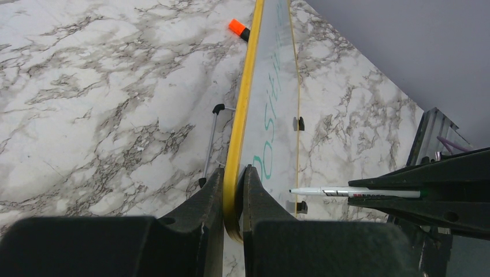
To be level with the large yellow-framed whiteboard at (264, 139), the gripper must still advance 4.1cm.
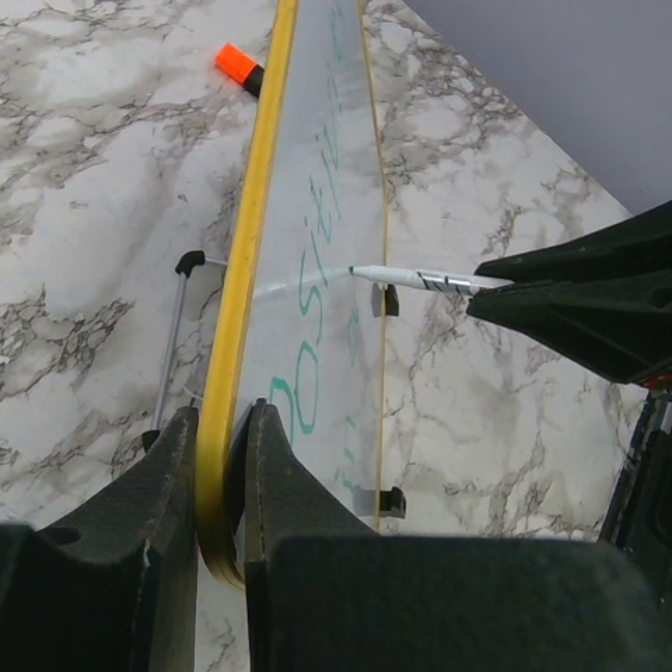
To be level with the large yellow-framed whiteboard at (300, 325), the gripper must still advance 4.8cm.
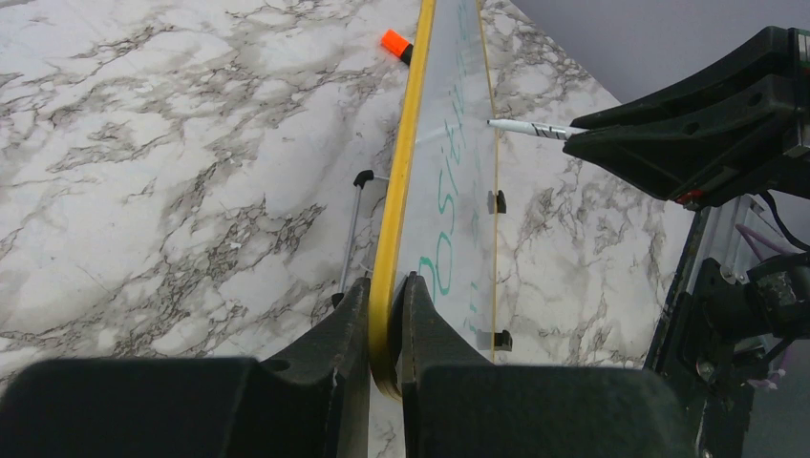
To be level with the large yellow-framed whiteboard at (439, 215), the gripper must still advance 5.0cm.
